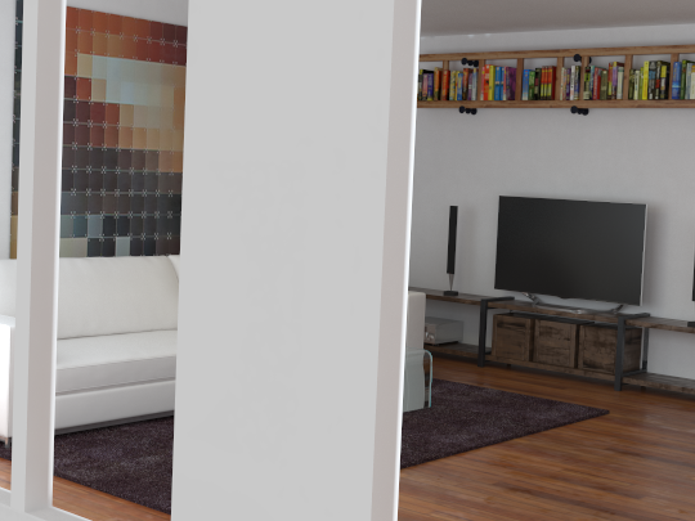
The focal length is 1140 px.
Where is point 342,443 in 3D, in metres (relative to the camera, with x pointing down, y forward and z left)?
(0.48, 3.01, 0.01)

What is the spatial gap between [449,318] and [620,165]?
6.34ft

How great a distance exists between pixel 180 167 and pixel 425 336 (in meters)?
2.26

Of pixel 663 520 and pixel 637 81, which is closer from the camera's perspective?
pixel 663 520

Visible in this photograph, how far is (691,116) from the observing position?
7.57 m

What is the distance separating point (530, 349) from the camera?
8.15 m

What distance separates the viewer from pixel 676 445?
19.8 feet

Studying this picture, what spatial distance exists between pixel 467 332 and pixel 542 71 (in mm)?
2125

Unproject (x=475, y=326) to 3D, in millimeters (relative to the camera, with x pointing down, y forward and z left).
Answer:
(513, 8867, -1000)

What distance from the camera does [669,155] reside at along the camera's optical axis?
769cm

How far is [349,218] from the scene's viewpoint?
2971mm

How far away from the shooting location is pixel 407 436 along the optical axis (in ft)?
19.6

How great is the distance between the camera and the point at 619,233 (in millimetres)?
7762

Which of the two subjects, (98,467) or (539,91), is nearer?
(98,467)

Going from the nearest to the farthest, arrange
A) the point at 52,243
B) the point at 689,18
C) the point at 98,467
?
1. the point at 52,243
2. the point at 98,467
3. the point at 689,18

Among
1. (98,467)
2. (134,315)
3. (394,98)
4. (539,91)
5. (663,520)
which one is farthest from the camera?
(539,91)

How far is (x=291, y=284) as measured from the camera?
3.12 m

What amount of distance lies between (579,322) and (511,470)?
2828mm

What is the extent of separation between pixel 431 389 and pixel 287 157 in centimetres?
442

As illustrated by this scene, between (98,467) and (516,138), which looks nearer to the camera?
(98,467)

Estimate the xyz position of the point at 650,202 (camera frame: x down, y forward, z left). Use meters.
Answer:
(-0.40, 7.80, -2.11)

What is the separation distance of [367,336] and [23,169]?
163 centimetres

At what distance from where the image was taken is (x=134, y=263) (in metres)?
6.82
